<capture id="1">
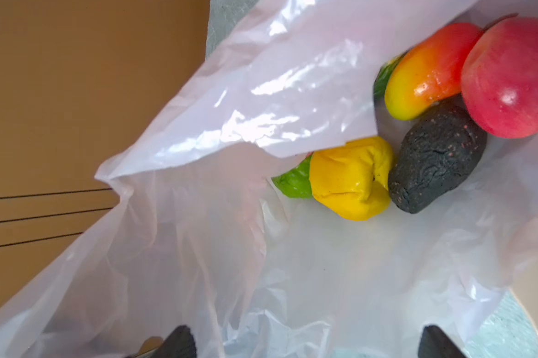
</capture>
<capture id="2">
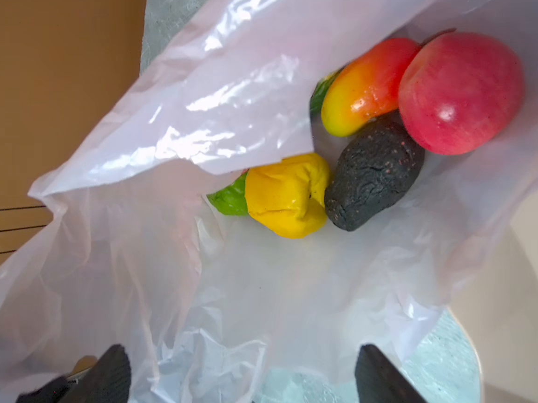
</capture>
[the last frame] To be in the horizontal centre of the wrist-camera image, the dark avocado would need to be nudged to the left.
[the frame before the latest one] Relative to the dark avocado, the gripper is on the left.
